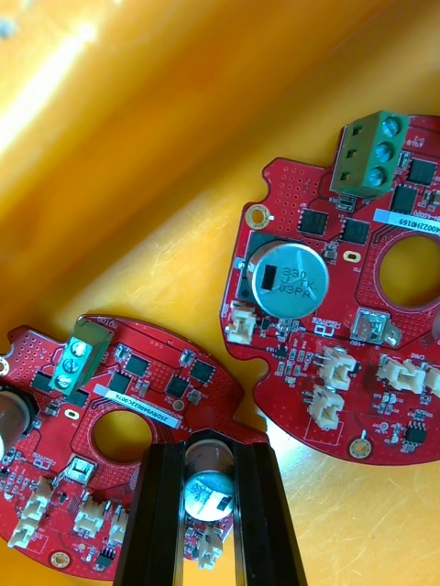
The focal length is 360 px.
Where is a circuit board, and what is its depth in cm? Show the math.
Position in the image: (357, 373)
Endpoints: (330, 167), (330, 454)
Size in the image = 454 - 167 = 287 px
Actual size ~ 7.8 cm
Depth = focal length * actual size / size in the image = 360 * 7.8 / 287 = 9.8 cm
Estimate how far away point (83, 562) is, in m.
0.12
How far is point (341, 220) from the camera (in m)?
0.09
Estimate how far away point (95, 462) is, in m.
0.12
